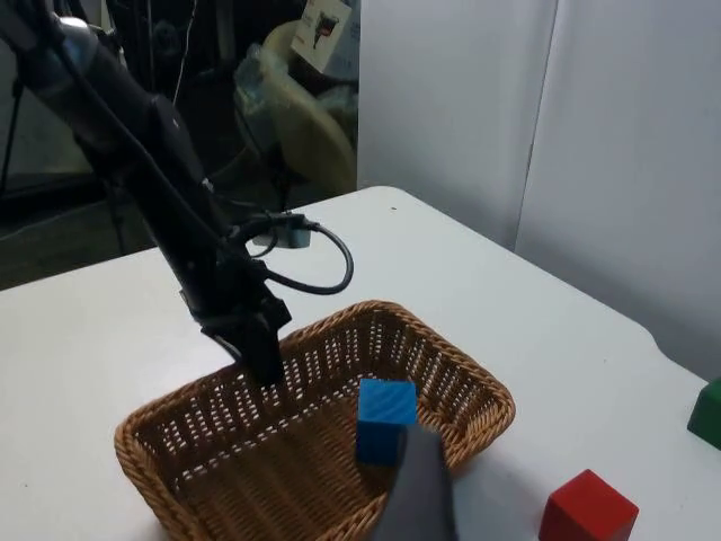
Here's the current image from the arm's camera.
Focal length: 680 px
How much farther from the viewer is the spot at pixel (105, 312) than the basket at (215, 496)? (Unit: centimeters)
22.6
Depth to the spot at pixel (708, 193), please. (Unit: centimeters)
74.7
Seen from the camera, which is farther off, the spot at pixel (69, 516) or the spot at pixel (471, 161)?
spot at pixel (471, 161)
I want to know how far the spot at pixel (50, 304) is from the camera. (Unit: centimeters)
80.1
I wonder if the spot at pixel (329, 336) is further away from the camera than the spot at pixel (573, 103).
No.
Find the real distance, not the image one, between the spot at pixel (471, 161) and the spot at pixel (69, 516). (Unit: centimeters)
73.6
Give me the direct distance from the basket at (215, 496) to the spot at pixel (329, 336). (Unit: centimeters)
18.2
